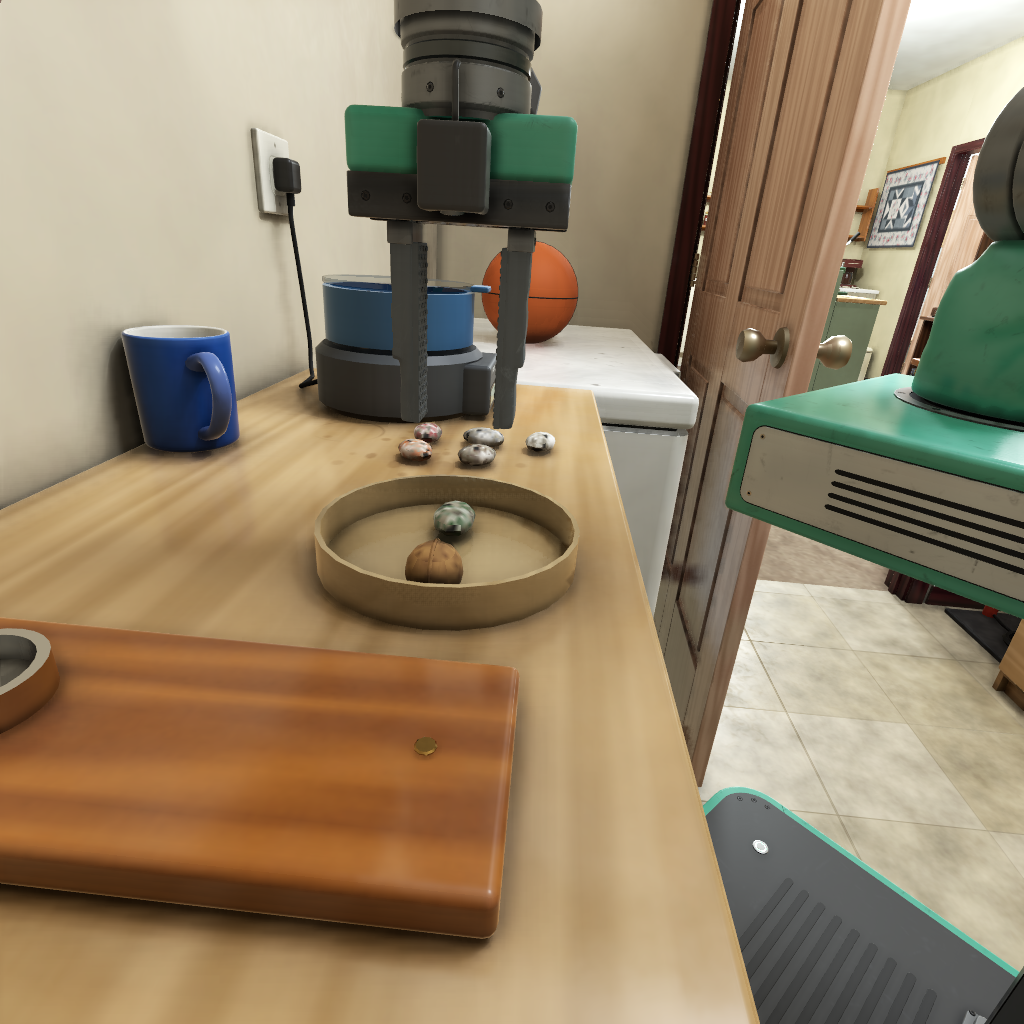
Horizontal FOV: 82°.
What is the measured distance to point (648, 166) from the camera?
1.607 m

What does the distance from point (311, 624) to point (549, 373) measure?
2.571ft

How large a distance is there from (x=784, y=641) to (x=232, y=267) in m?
1.753

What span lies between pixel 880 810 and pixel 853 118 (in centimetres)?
129.1

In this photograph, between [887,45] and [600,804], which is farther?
[887,45]

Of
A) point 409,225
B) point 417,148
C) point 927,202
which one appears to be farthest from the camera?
point 927,202

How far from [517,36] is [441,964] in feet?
1.159

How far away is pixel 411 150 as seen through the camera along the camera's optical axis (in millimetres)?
283

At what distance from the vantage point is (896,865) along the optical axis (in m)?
1.139

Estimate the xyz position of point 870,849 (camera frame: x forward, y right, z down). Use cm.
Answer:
(116.7, 70.9, 66.7)

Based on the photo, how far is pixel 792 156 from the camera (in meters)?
1.001

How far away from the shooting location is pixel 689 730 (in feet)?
4.195

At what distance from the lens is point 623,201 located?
1.644 metres

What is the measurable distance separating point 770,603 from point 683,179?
4.408 feet

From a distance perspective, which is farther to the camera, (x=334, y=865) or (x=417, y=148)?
(x=417, y=148)

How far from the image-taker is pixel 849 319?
140.52 inches

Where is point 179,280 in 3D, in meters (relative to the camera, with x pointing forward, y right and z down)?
(0.556, -0.313, -0.218)

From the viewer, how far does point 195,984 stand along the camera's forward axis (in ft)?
0.491

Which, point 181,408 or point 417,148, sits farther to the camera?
point 181,408

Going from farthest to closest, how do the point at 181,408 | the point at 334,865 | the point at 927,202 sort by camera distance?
the point at 927,202, the point at 181,408, the point at 334,865

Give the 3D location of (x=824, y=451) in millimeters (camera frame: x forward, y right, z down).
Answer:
(377, 200, -39)

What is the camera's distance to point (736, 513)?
1.104 metres

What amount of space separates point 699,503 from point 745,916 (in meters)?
0.864
